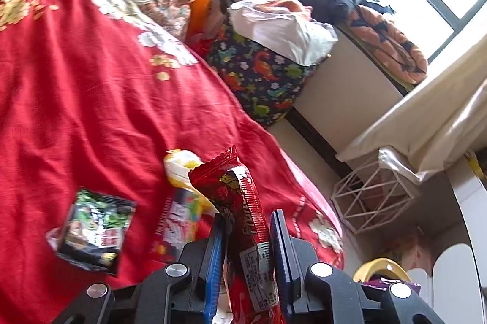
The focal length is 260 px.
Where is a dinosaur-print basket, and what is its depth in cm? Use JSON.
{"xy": [263, 79], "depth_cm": 111.4}
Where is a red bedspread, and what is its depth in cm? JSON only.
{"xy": [38, 94], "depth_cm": 19.7}
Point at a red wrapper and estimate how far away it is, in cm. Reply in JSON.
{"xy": [223, 179], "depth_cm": 11.4}
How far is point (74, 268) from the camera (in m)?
0.142
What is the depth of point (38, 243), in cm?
13.4
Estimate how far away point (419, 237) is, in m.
1.106
